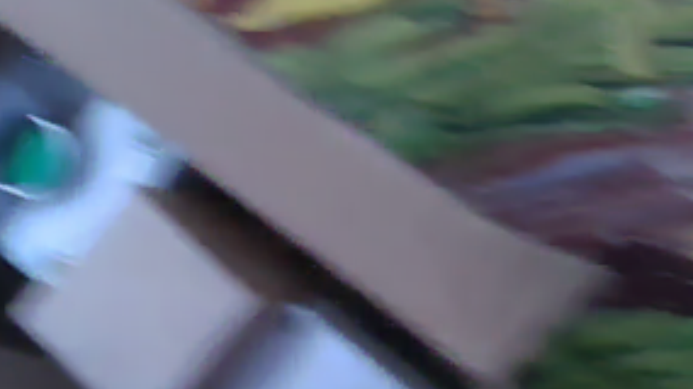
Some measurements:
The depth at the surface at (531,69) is 17.0in.
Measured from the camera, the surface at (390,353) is 14.9in away.
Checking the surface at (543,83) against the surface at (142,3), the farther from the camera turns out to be the surface at (543,83).
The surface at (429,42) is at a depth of 17.3in.
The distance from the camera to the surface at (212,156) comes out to 11.8in.
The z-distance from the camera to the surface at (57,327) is 14.0in.
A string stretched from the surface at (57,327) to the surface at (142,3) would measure 4.8in.
